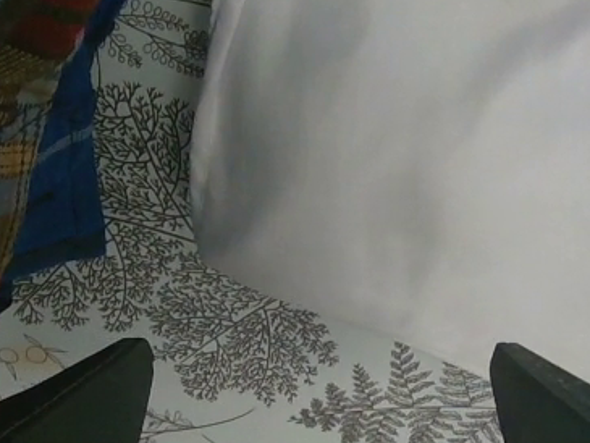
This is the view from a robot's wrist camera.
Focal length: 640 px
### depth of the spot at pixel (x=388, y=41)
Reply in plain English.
17.2 cm from the camera.

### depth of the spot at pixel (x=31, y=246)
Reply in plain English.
17.8 cm from the camera.

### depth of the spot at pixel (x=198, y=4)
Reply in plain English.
16.7 cm from the camera.

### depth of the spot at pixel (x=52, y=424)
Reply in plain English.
9.7 cm from the camera.

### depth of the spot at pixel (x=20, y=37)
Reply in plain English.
10.8 cm from the camera.

